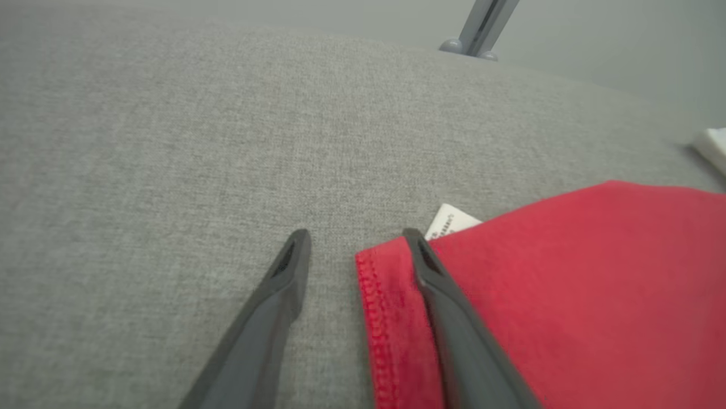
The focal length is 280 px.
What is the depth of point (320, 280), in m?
0.094
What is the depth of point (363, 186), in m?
0.119
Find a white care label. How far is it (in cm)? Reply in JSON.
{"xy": [451, 222], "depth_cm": 11.6}
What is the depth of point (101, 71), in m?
0.129
